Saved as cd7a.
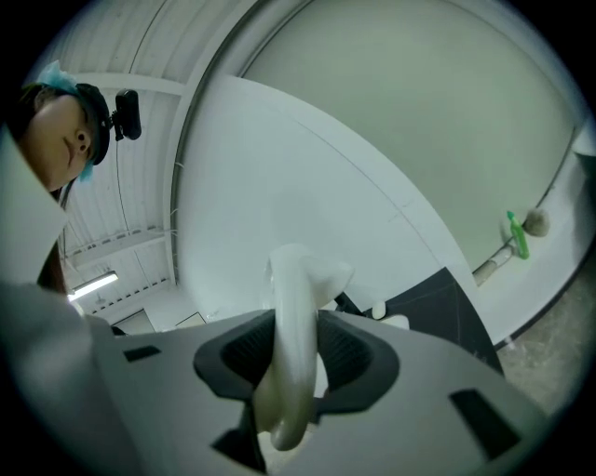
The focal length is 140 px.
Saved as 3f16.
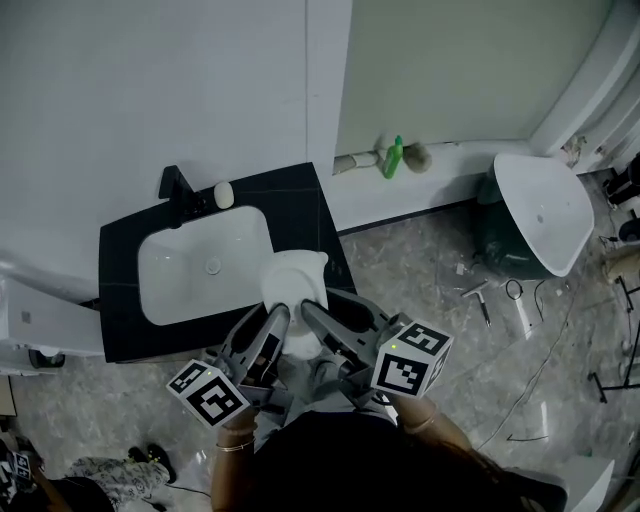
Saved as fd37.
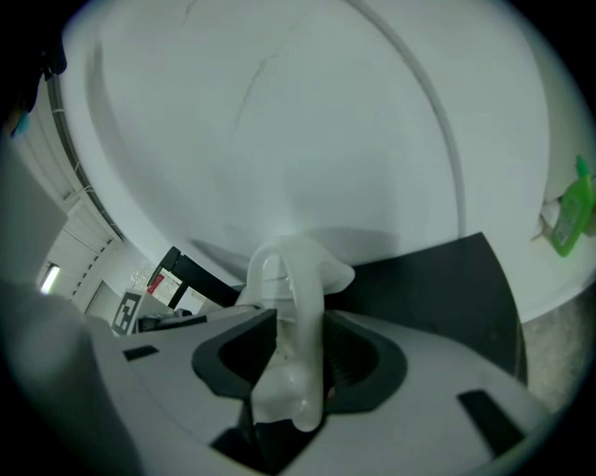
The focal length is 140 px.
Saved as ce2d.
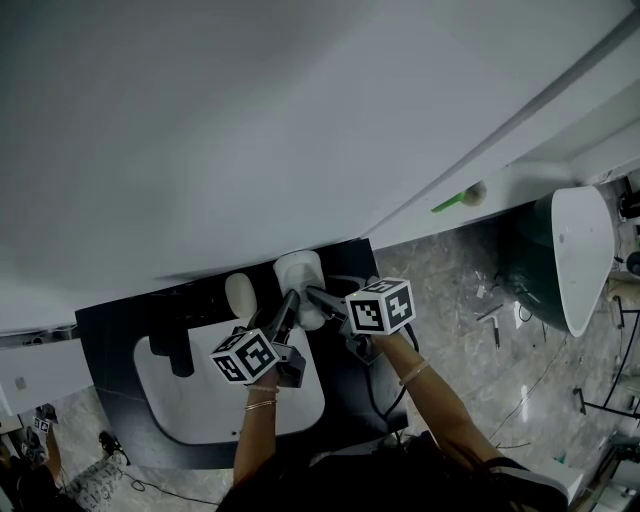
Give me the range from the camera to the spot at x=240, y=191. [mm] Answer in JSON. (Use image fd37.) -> {"answer_mm": 118}
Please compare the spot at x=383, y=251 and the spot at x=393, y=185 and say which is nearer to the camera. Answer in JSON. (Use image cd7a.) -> {"answer": "spot at x=393, y=185"}
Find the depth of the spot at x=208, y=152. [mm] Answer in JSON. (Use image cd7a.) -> {"answer_mm": 835}
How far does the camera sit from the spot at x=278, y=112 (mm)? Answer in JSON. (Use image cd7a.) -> {"answer_mm": 503}
